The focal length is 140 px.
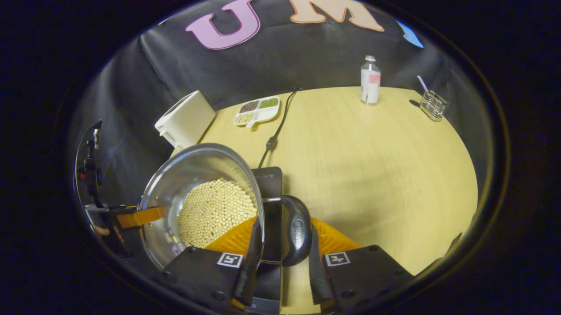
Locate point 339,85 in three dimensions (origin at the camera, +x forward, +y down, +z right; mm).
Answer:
(488, -366, 247)

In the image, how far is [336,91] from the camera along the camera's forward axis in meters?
0.46

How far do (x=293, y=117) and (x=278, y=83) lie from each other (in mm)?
245

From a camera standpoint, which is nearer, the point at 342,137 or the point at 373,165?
the point at 373,165

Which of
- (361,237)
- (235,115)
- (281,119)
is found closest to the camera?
(361,237)

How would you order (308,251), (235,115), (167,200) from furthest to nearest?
1. (235,115)
2. (167,200)
3. (308,251)

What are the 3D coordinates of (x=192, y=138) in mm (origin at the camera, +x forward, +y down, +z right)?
(411, -87, -308)

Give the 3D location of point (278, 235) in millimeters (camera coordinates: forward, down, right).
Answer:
(155, 107, -4)

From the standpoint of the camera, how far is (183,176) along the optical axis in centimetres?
22.3

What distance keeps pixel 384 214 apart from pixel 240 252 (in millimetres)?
241

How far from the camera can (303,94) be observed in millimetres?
499

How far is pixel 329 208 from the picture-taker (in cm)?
23.0

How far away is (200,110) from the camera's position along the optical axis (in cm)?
44.5

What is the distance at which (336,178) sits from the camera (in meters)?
0.26

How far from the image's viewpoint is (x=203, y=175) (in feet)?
0.76

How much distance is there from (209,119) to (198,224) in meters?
0.47

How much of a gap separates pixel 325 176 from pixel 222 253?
0.800ft

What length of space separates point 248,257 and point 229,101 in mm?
690

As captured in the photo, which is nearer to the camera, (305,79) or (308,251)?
(308,251)

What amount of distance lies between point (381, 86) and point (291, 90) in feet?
1.41

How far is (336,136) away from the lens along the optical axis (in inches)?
12.80

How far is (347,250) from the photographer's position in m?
0.07

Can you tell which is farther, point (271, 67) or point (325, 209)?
point (271, 67)
